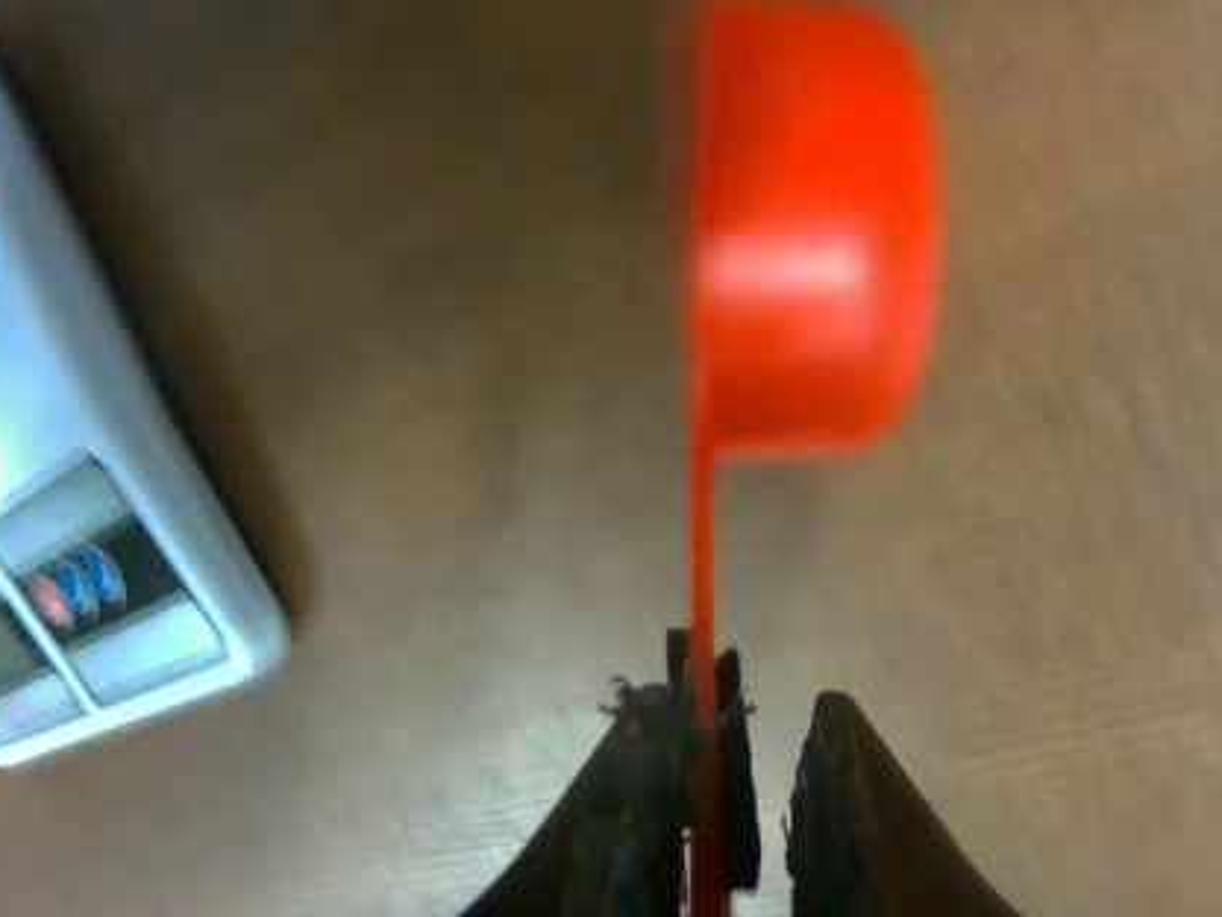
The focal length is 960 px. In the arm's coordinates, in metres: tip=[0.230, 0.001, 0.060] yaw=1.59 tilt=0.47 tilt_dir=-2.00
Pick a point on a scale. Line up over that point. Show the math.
Scale: at (51, 580)
Going straight down, the gripper lands at: (931, 510)
Gap right in the image ~ -0.220 m
Gap up in the image ~ -0.048 m
Image right, in the arm's axes = (cos(yaw), sin(yaw)) = (cos(1.59), sin(1.59)) = (-0.019, 1.000)
Image up, in the arm's axes = (-sin(yaw), cos(yaw)) = (-1.000, -0.019)
Move = gap right * image right + gap up * image up = -0.220 * (-0.019, 1.000) + (-0.048) * (-1.000, -0.019) = (0.052, -0.219) m
Target = tip + move = (0.230, 0.001) + (0.052, -0.219) = (0.282, -0.218) m
Length of the move = sqrt(0.052**2 + (-0.219)**2) = 0.225 m
Lined up already (within 0.02 m)? 0.225 >= 0.02, so no
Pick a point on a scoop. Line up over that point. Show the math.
Scoop: at (815, 242)
Going straight down, the gripper lands at: (931, 510)
Gap right in the image ~ -0.011 m
Gap up in the image ~ 0.045 m
Image right, in the arm's axes = (cos(yaw), sin(yaw)) = (cos(1.59), sin(1.59)) = (-0.019, 1.000)
Image up, in the arm's axes = (-sin(yaw), cos(yaw)) = (-1.000, -0.019)
Move = gap right * image right + gap up * image up = -0.011 * (-0.019, 1.000) + 0.045 * (-1.000, -0.019) = (-0.045, -0.012) m
Target = tip + move = (0.230, 0.001) + (-0.045, -0.012) = (0.185, -0.011) m
Length of the move = sqrt((-0.045)**2 + (-0.012)**2) = 0.047 m
Lined up already (within 0.02 m)? 0.047 >= 0.02, so no
